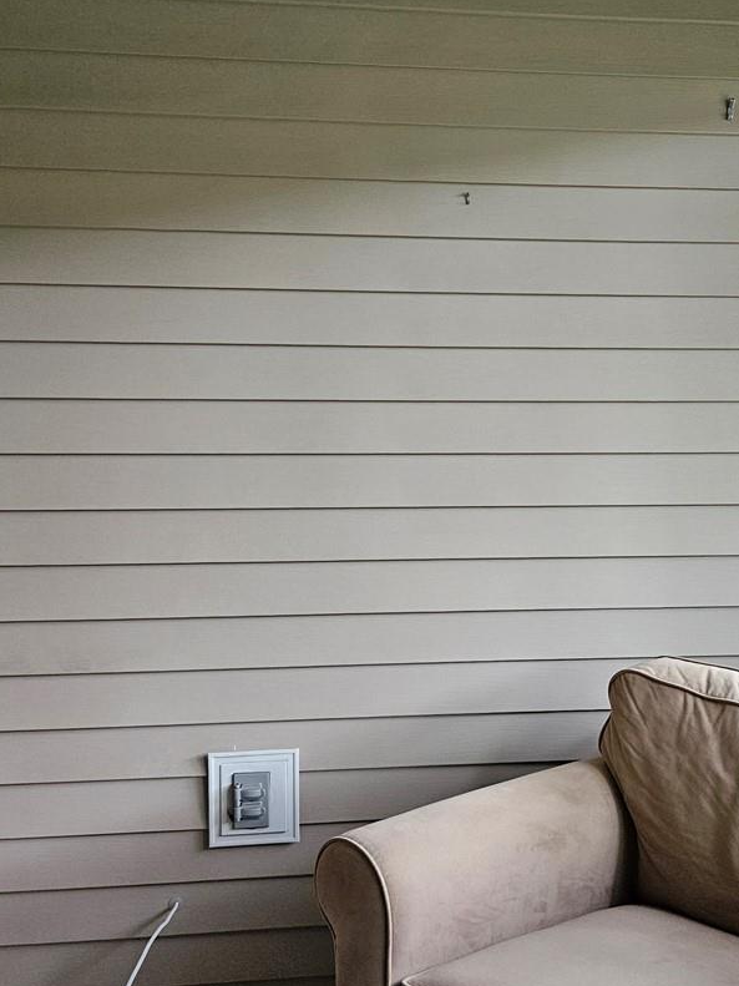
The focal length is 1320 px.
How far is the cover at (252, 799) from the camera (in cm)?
275.8
